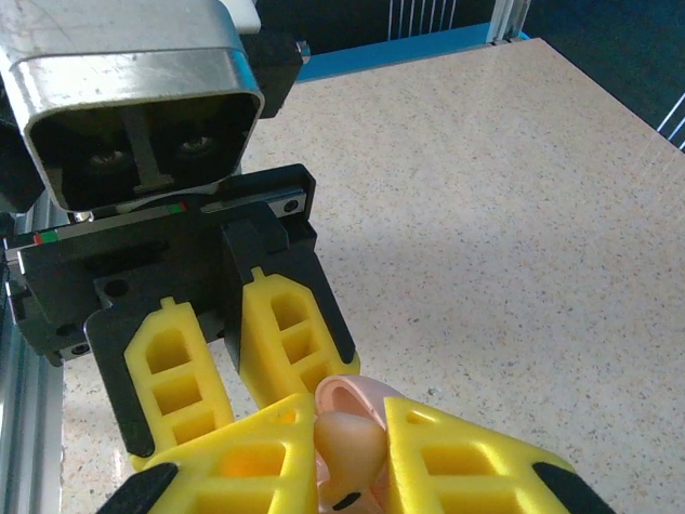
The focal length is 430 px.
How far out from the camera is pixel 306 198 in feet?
0.53

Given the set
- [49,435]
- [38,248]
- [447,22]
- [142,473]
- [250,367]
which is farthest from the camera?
[447,22]

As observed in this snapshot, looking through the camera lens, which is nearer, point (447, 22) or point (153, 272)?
point (153, 272)

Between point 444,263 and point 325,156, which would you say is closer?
point 444,263

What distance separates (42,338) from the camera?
0.13m

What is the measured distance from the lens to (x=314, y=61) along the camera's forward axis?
2.149 ft

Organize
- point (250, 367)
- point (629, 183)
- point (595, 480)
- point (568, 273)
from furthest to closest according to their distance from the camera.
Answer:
point (629, 183) > point (568, 273) > point (595, 480) > point (250, 367)

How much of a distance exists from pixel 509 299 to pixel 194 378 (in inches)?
13.39

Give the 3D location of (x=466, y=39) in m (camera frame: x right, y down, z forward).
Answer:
(0.208, -0.364, 0.705)

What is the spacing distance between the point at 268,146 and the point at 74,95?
18.47 inches

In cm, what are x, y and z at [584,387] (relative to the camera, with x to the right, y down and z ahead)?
(19.7, 10.7, 33.9)

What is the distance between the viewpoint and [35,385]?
350 mm

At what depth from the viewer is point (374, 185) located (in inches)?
18.82

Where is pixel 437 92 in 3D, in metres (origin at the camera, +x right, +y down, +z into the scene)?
(0.132, -0.228, 0.586)

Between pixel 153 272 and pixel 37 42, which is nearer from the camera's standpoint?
pixel 37 42

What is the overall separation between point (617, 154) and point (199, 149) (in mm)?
562

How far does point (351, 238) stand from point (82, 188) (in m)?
0.35

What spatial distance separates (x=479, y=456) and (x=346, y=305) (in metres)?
0.32

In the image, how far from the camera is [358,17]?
0.65m

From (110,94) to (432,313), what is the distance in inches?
13.51

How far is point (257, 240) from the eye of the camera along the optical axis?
0.13 meters

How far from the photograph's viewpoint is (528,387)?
13.39 inches

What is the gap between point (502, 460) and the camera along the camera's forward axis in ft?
0.21
